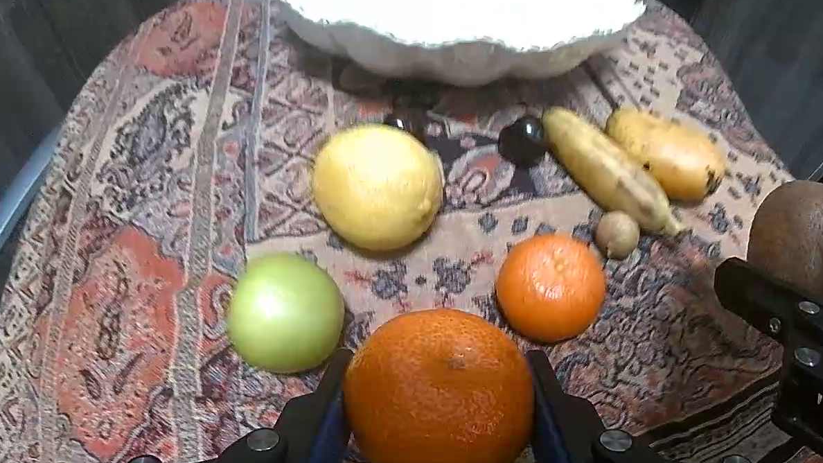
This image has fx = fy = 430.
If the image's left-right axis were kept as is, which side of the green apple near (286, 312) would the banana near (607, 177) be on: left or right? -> right
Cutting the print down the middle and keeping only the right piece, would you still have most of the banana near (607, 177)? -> yes
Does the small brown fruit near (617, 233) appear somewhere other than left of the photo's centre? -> yes
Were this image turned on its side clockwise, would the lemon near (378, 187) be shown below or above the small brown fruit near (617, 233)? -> above
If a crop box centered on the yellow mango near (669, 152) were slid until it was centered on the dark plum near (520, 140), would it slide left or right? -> left
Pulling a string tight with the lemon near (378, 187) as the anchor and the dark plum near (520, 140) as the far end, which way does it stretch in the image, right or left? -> right
